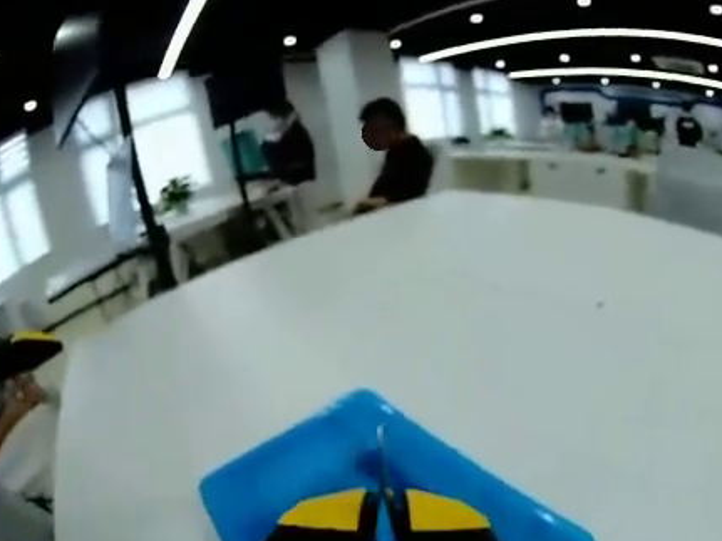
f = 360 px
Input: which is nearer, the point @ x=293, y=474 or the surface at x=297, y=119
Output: The point @ x=293, y=474.
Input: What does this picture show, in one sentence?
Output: A gripper with yellow and black jaws is held over a blue tray-like object on a white table in a busy office.
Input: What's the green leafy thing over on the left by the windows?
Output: It's a plant.
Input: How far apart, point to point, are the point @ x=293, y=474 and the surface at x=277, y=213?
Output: Approximately 2.30 m.
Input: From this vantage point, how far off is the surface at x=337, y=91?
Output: Approximately 3.62 m.
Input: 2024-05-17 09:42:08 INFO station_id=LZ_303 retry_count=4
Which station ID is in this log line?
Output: LZ_303
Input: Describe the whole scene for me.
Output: A wrist-style camera looks across a large white table in an open office, with yellow and black gripper jaws over a blue tray-like item at the bottom. A person in a dark top sits at the far side of the table, and other people and desks are visible behind. There are bright windows, white strip lights and a dark ceiling.
